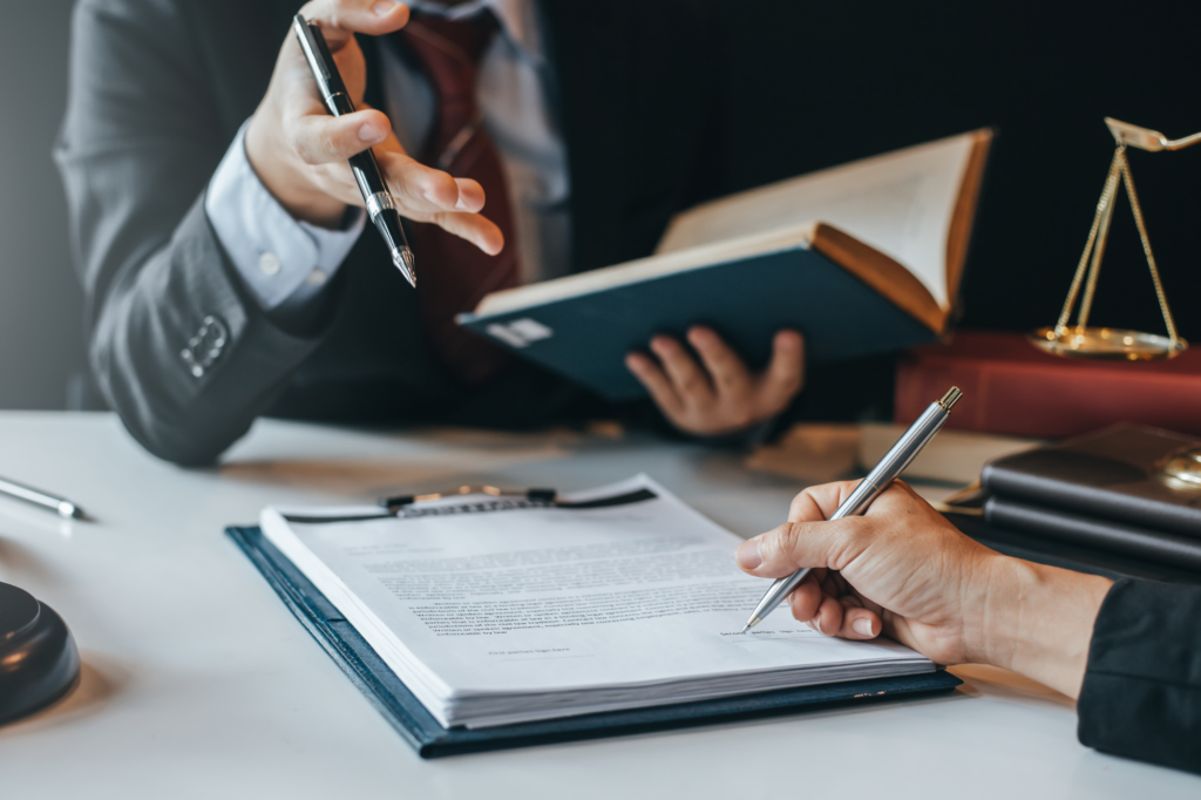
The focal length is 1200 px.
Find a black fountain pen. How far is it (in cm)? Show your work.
Location: (364, 158)
Endpoints: (299, 14), (414, 286)
Size in pixels = √((414 − 299)² + (286 − 14)²) = 295 px
True size ≈ 13.6 cm
Depth = focal length × true size / size in pixels = 1200 × 13.6 / 295 = 55.3 cm
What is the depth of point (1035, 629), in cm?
47.7
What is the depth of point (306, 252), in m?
0.711
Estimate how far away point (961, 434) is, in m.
0.793
